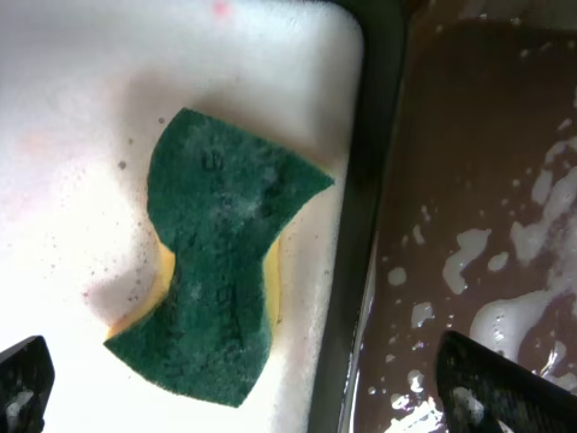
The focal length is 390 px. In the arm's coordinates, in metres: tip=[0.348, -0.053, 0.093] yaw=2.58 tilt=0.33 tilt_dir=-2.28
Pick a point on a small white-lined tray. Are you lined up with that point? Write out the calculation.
Small white-lined tray: at (29, 143)
Spot straight below the gripper: (233, 273)
Error right in the picture ≈ -0.093 m
Error up in the picture ≈ 0.055 m
Picture right, in the arm's axes = (cos(yaw), sin(yaw)) = (cos(2.58), sin(2.58)) = (-0.846, 0.533)
Picture up, in the arm's axes = (-sin(yaw), cos(yaw)) = (-0.533, -0.846)
Move = error right × picture right + error up × picture up = -0.093 × (-0.846, 0.533) + 0.055 × (-0.533, -0.846) = (0.049, -0.096) m
Target = tip + move = (0.348, -0.053) + (0.049, -0.096) = (0.397, -0.149) m
Distance to move = √(0.049² + (-0.096)²) = 0.108 m
Lined up (within 0.02 m)? 0.108 ≥ 0.02, so no
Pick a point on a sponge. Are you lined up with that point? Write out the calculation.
Sponge: at (215, 277)
Spot straight below the gripper: (233, 273)
Error right in the picture ≈ -0.008 m
Error up in the picture ≈ -0.001 m
Picture right, in the arm's axes = (cos(yaw), sin(yaw)) = (cos(2.58), sin(2.58)) = (-0.846, 0.533)
Picture up, in the arm's axes = (-sin(yaw), cos(yaw)) = (-0.533, -0.846)
Move = error right × picture right + error up × picture up = -0.008 × (-0.846, 0.533) + (-0.001) × (-0.533, -0.846) = (0.007, -0.003) m
Target = tip + move = (0.348, -0.053) + (0.007, -0.003) = (0.355, -0.056) m
Distance to move = √(0.007² + (-0.003)²) = 0.008 m
Lined up (within 0.02 m)? 0.008 < 0.02, so yes
